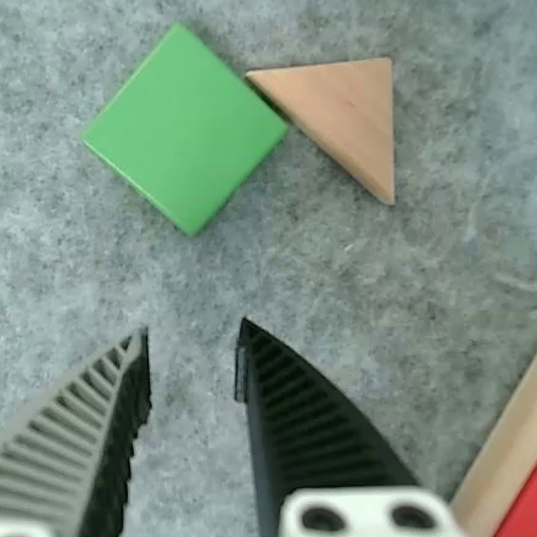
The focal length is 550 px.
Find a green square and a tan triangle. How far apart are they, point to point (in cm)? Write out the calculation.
Green square: pixel (184, 132), depth ~ 12.7 cm
Tan triangle: pixel (339, 102), depth ~ 13.0 cm
Gap in the image plane ~ 3.7 cm
Depth gap = 13.0 - 12.7 = 0.3 cm
Total distance = sqrt(gap in the image plane**2 + depth gap**2) = sqrt(3.7**2 + 0.3**2) = 3.7 cm
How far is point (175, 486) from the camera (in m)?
0.155
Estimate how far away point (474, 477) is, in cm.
15.5
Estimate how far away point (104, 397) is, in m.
0.102
